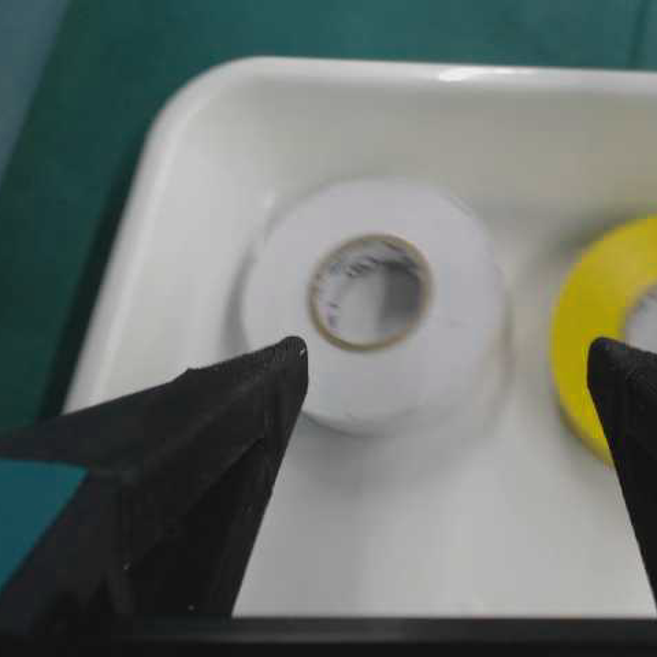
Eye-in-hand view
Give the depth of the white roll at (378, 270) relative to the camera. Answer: 26 cm
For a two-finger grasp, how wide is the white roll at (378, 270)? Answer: 7 cm
